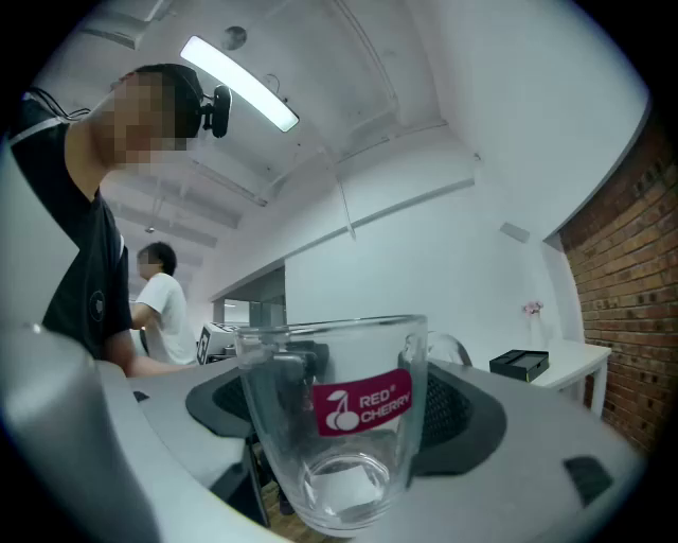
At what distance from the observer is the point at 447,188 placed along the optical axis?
3.786 ft

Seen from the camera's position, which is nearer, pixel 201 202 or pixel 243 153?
pixel 243 153

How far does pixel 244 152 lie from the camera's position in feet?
5.668

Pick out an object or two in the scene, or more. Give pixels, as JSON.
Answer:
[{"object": "clear glass cup", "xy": [337, 424]}]

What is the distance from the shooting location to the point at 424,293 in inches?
45.24

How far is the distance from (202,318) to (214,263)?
1.841 m

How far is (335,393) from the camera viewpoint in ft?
0.207

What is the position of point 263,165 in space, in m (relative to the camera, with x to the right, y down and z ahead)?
(-1.153, -1.626, 2.017)

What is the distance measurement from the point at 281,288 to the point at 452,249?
3417mm

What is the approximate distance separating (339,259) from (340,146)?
1.511 m

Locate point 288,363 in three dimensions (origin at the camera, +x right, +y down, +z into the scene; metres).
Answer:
(-0.023, 0.041, 0.066)

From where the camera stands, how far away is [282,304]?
3.917 meters

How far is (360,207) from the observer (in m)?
1.555

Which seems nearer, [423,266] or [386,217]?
[423,266]

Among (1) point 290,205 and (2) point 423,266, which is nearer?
(2) point 423,266

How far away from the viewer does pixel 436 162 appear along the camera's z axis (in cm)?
121.3

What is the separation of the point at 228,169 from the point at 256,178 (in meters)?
0.474

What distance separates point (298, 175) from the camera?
2266 mm
